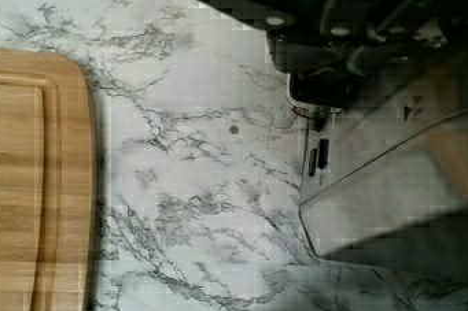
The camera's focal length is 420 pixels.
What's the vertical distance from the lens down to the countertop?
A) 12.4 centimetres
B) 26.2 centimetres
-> B)
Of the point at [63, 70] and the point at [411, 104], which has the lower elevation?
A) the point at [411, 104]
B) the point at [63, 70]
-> B)
